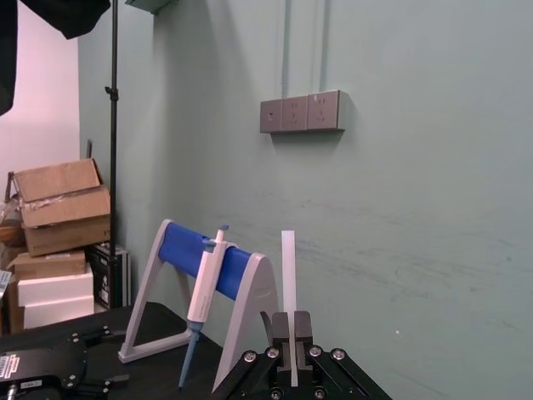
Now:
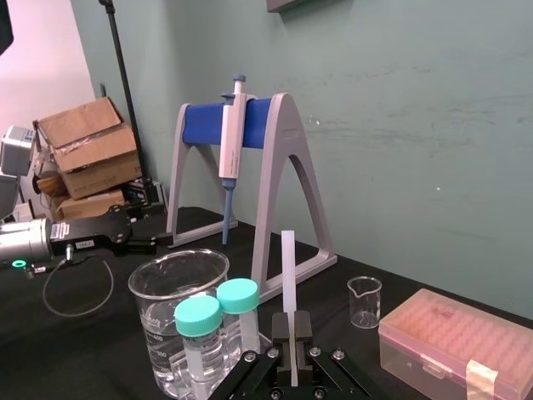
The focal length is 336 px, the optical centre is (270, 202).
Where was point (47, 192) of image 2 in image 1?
[2, 241]
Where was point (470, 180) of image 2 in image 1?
[427, 331]
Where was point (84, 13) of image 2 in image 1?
[88, 75]
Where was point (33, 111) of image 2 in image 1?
[12, 154]
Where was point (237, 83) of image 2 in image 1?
[220, 231]
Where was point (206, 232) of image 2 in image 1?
[166, 346]
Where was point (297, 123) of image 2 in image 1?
[270, 282]
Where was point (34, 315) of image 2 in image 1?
out of view
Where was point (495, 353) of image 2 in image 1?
out of view
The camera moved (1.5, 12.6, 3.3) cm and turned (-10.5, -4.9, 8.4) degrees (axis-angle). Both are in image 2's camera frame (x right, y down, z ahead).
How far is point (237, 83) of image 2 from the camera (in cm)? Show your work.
In image 1: (220, 231)
Lens distortion: small
With the camera's turn undone = (220, 231) rotated by (10.5, 4.9, -8.4) degrees = (249, 174)
Parallax in y = 174 − 83 = 91 px
Pixels from centre = 174 − 202 = -28 px
Depth = (focal length × move down − pixels from centre × move ahead) / parallax = (336 × 12.6 − (-28) × 3.3) / 91 = (4233.6 − (-92.4)) / 91 = 4326 / 91 = 47.5 cm
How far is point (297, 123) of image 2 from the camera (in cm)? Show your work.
In image 1: (270, 282)
Lens distortion: small
With the camera's turn undone = (270, 282) rotated by (10.5, 4.9, -8.4) degrees = (305, 216)
Parallax in y = 216 − 123 = 93 px
Pixels from centre = 216 − 202 = 14 px
Depth = (focal length × move down − pixels from centre × move ahead) / parallax = (336 × 12.6 − 14 × 3.3) / 93 = (4233.6 − 46.2) / 93 = 4187.4 / 93 = 45.0 cm
